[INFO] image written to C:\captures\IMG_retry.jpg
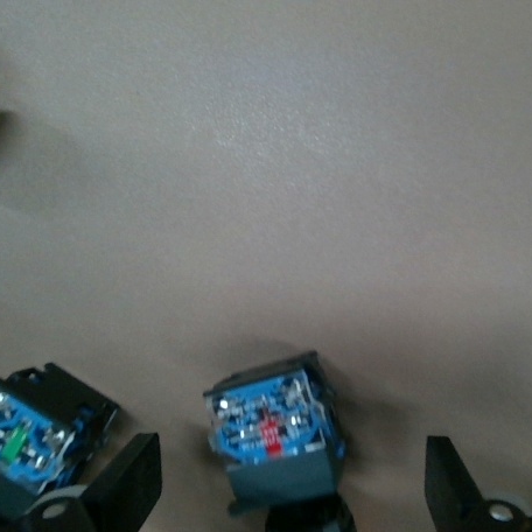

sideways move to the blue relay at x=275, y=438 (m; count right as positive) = -0.005
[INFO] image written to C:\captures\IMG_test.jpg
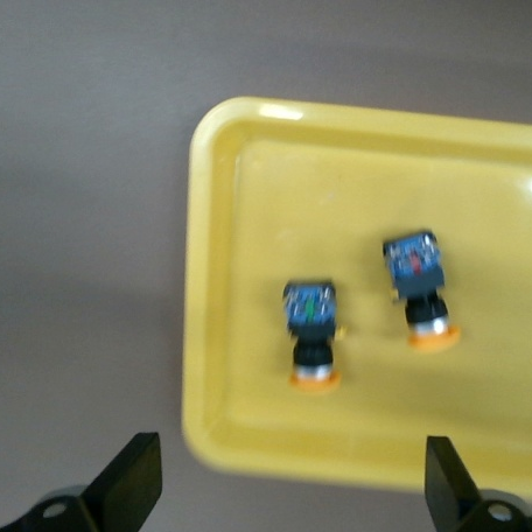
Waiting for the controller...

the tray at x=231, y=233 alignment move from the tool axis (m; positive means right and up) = -0.056, 0.075
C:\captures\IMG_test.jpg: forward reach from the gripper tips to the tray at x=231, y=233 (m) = 0.171
